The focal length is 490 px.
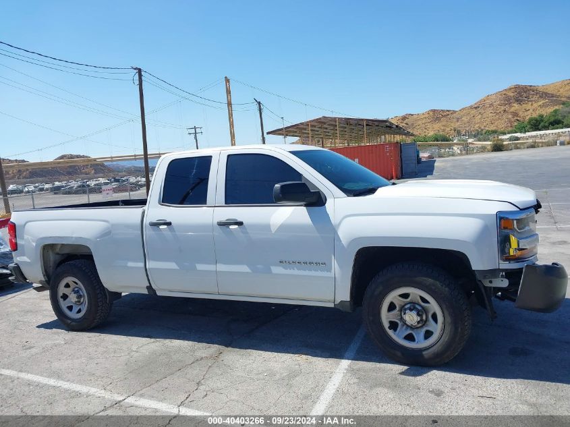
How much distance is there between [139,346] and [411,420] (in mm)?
2918

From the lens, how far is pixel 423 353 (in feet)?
13.0

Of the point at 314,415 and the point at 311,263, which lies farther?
the point at 311,263

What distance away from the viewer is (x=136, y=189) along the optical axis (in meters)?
36.9

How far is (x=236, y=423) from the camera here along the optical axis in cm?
338

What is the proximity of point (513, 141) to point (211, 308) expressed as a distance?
73.8 meters

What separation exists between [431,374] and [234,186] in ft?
8.00

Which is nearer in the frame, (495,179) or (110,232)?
(110,232)

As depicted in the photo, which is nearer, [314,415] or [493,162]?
[314,415]

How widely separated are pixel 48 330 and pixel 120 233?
1.70 m

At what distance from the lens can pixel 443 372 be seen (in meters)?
3.91

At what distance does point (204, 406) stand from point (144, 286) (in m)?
1.87

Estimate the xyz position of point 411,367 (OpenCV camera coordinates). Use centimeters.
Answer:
(106, 128, 404)

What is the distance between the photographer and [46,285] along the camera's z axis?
5.78 m

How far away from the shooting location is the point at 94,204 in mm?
6531

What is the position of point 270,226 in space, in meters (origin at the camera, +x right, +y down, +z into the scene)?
(-0.13, 0.12, 4.40)

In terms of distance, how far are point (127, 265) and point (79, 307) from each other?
3.20 ft

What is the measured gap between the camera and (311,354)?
448 cm

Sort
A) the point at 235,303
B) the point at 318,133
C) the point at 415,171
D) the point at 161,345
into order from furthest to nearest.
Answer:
the point at 318,133 > the point at 415,171 > the point at 235,303 > the point at 161,345

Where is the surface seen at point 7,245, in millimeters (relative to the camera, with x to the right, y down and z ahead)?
(-4758, 554, 8305)

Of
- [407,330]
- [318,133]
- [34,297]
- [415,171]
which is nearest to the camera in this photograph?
[407,330]

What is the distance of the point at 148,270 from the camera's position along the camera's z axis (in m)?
5.03

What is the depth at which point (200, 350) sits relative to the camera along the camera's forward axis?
15.6 feet
